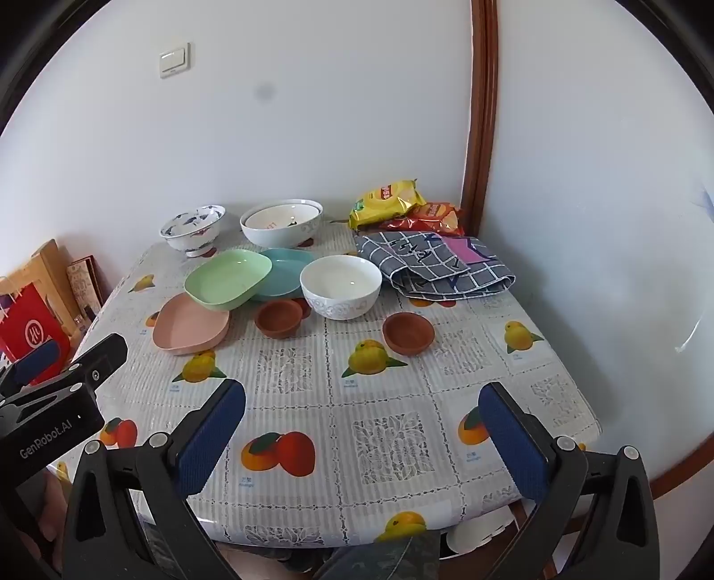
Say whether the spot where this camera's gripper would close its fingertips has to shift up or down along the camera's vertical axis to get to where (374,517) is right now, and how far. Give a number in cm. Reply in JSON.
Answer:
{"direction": "down", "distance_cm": 17.2}

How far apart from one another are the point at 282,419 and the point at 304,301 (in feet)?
0.712

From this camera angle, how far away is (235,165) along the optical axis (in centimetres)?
60.2

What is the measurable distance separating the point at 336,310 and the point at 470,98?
2.318ft

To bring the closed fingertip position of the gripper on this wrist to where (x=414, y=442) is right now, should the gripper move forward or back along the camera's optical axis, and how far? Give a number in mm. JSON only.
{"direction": "forward", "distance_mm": 146}

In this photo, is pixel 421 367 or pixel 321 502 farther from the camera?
pixel 421 367

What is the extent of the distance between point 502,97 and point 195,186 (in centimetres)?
86.3

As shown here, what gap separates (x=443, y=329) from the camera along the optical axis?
413 mm

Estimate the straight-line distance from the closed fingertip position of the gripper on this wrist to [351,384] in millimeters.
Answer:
215

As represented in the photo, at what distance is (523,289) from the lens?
1.997 feet

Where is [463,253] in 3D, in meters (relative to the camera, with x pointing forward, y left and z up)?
(0.517, -0.202, 0.101)

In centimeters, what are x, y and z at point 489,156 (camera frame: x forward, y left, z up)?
(63.3, -35.7, 41.4)

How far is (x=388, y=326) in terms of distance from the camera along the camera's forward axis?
1.239 feet

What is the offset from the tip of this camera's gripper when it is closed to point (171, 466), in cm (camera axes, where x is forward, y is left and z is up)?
(-7.4, 5.6, -1.0)

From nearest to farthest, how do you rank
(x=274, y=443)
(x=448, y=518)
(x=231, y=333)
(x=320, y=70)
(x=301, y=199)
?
(x=448, y=518) < (x=274, y=443) < (x=231, y=333) < (x=320, y=70) < (x=301, y=199)

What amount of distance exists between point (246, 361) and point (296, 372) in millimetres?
78

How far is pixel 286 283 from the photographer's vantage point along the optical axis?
488 mm

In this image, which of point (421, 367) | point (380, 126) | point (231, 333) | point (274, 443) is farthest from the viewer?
point (380, 126)

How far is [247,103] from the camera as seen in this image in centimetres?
50.9

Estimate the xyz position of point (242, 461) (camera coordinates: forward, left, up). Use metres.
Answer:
(0.247, 0.131, -0.172)

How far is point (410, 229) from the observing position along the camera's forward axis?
62.6 cm

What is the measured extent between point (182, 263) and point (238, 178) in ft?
0.878

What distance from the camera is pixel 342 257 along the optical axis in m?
0.458

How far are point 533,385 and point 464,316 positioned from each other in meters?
0.162

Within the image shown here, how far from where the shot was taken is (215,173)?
1.971 ft

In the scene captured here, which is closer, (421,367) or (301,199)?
(421,367)

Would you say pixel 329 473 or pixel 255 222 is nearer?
pixel 329 473
